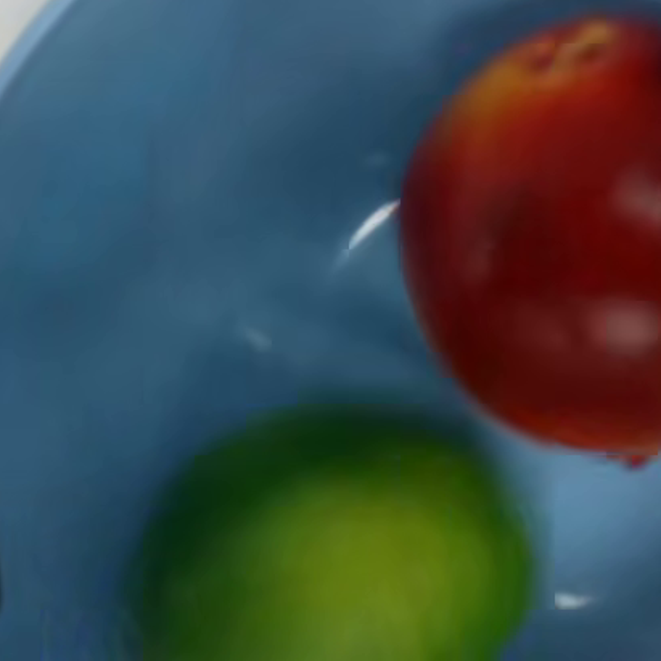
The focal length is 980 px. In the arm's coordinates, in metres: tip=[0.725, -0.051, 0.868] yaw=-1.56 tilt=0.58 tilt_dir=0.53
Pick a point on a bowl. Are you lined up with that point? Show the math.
Bowl: at (153, 259)
Where the gripper would land: (500, 451)
Offset right in the picture ≈ -0.069 m
Offset up in the picture ≈ 0.044 m
Picture right, in the arm's axes = (cos(yaw), sin(yaw)) = (cos(-1.56), sin(-1.56)) = (0.011, -1.000)
Picture up, in the arm's axes = (-sin(yaw), cos(yaw)) = (1.000, 0.011)
Move = offset right * picture right + offset up * picture up = -0.069 * (0.011, -1.000) + 0.044 * (1.000, 0.011) = (0.043, 0.069) m
New position = tip + move = (0.725, -0.051) + (0.043, 0.069) = (0.768, 0.018) m
Distance to move = sqrt(0.043^2 + 0.069^2) = 0.081 m
Lined up (within 0.02 m)? 0.081 >= 0.02, so no
